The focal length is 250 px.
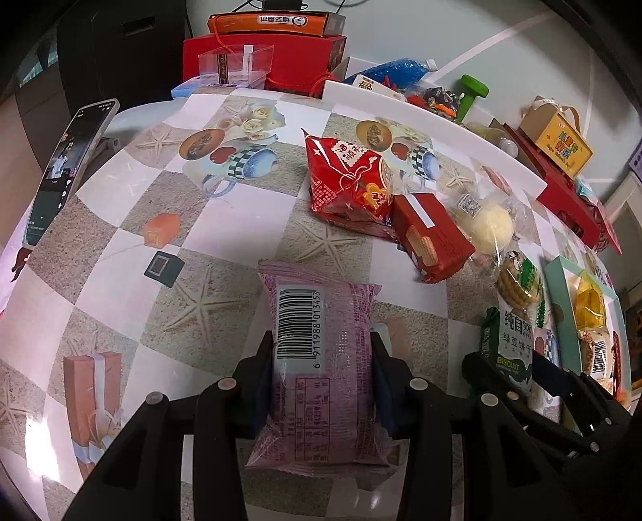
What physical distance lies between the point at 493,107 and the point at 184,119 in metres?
0.692

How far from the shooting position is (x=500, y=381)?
9.9 centimetres

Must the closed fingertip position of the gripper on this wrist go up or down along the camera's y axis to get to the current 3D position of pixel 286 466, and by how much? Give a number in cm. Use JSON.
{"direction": "down", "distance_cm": 3.9}

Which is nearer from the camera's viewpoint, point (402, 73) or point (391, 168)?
point (391, 168)

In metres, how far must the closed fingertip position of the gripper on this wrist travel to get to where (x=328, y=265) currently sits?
0.049

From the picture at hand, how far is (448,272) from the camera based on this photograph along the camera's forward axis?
6.15 inches

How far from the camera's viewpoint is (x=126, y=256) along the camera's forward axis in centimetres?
13.0

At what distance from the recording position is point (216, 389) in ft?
0.237

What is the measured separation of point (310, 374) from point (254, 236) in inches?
3.97

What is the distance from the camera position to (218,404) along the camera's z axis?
2.57 inches

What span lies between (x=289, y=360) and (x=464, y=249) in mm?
140

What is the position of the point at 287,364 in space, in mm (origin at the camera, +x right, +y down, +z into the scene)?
(-12, 34, 90)

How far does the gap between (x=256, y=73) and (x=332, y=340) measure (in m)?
0.455

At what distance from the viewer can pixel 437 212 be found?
166mm

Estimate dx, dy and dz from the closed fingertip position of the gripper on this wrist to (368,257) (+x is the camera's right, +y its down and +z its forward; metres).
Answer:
(0.033, -0.047, 0.034)

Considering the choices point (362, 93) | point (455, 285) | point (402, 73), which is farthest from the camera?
point (402, 73)

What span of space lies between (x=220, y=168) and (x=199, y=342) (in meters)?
0.142

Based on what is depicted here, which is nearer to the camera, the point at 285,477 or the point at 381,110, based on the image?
the point at 285,477

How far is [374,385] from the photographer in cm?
8.9

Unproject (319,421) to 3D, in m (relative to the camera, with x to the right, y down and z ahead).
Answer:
(0.000, 0.053, 0.079)

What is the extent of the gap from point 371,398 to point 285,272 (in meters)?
0.074

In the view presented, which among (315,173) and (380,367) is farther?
(315,173)

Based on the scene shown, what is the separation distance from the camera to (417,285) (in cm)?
16.0

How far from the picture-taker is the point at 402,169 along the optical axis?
21.7cm

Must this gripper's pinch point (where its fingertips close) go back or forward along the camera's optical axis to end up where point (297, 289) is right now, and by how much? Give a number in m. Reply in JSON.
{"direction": "back", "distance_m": 0.022}

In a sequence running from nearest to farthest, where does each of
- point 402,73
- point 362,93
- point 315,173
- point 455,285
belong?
point 315,173
point 455,285
point 362,93
point 402,73

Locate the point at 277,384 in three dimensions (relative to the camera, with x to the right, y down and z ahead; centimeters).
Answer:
(-1.6, 4.1, 8.6)
